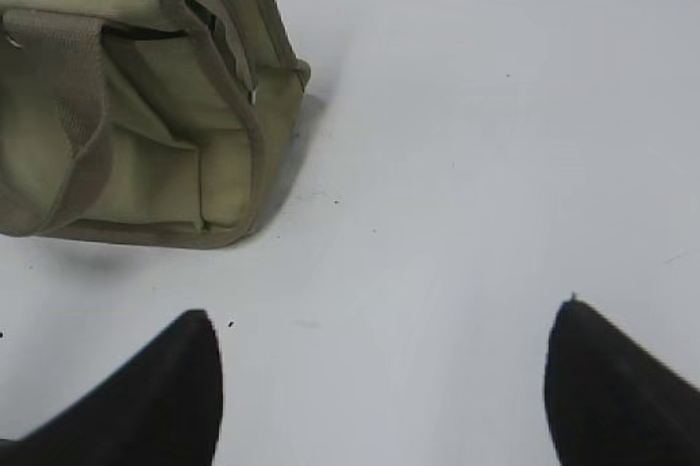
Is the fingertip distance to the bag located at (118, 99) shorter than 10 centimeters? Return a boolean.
false
